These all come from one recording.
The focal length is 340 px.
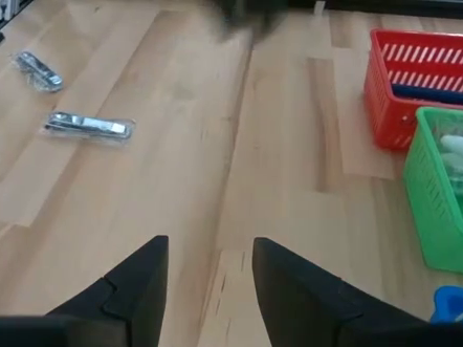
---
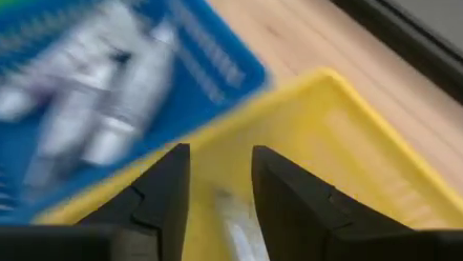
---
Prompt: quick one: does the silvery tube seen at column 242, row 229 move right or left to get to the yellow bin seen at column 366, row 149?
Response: right

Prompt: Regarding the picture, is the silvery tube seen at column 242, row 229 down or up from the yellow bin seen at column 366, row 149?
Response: down

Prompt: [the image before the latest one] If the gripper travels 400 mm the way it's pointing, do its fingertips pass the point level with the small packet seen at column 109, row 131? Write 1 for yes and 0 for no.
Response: 1

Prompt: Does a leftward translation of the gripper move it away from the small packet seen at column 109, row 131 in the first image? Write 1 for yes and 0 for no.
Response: 0

